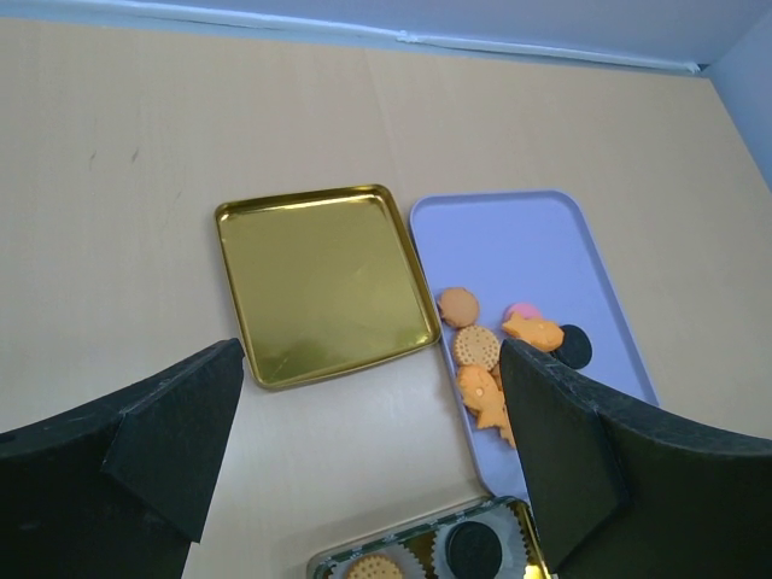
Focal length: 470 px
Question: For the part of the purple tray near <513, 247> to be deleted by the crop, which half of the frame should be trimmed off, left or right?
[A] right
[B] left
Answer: A

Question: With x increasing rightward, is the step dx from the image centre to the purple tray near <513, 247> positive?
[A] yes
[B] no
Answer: A

